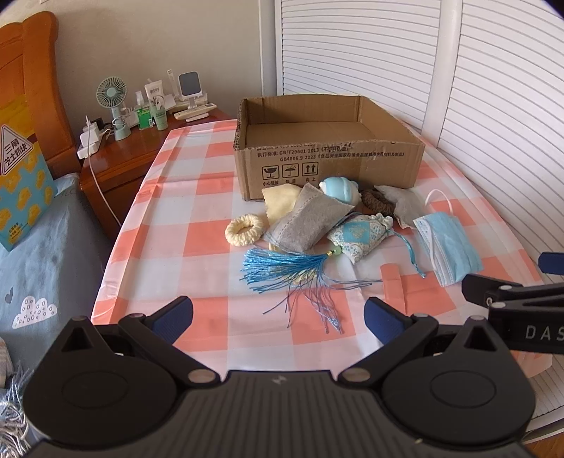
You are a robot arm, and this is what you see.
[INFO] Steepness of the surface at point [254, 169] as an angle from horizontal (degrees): 89
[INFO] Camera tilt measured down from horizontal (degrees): 45
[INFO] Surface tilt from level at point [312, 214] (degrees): 16
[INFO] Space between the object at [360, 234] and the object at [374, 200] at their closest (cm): 1.3
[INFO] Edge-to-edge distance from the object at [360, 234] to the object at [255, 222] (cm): 7.2
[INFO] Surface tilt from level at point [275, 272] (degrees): 11
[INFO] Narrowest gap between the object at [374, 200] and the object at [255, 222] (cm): 12.4
